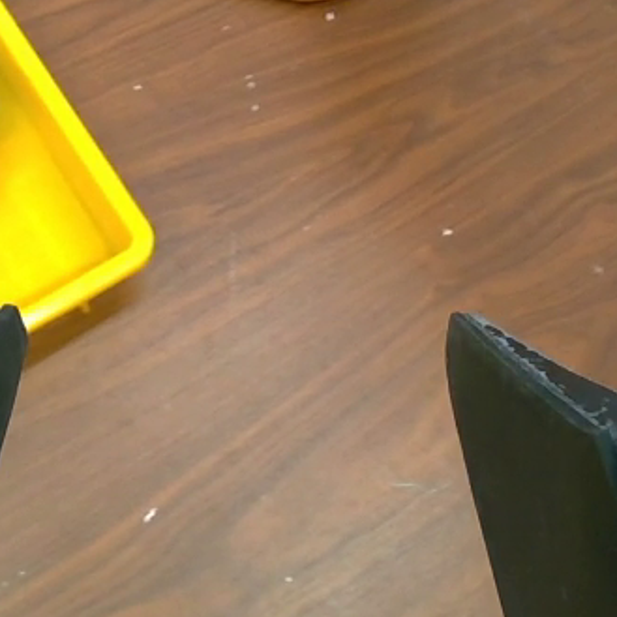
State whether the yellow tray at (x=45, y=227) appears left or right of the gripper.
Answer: left
